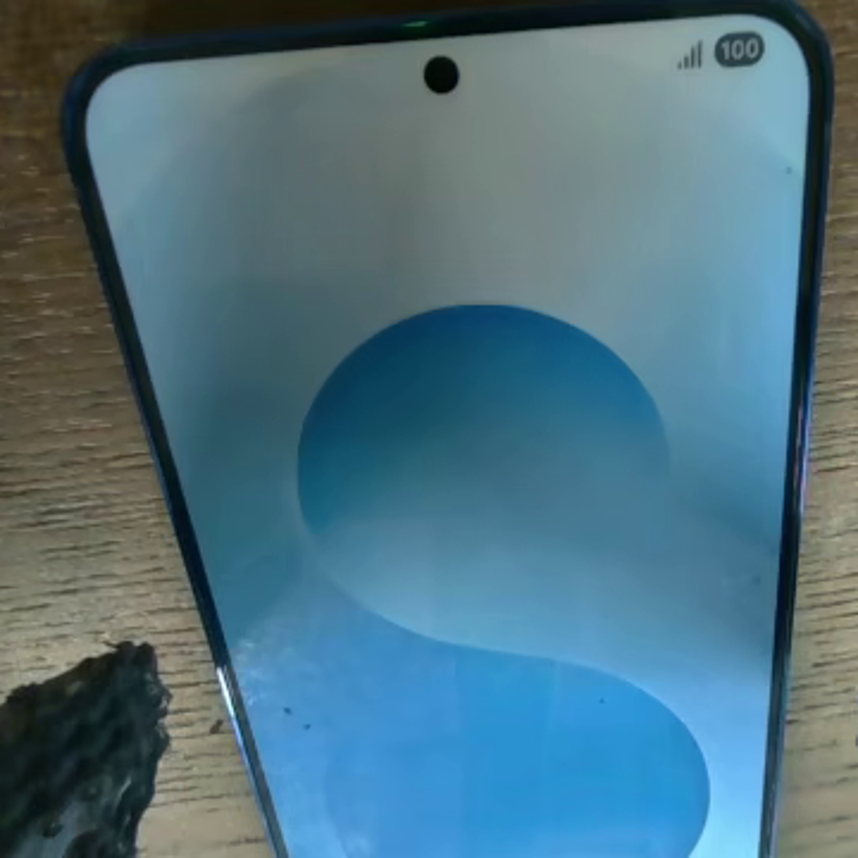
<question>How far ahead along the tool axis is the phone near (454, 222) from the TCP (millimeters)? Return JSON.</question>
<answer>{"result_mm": 10}</answer>
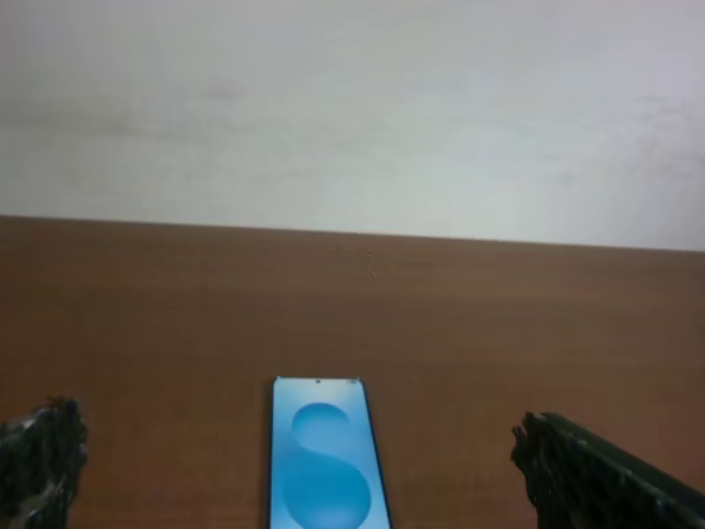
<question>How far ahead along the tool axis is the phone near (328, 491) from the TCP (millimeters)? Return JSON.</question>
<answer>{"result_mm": 138}</answer>
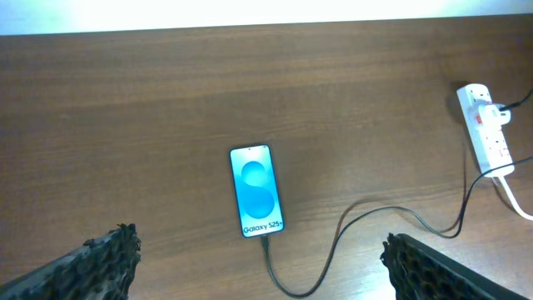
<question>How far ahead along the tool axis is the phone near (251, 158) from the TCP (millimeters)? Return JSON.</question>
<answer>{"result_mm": 369}</answer>
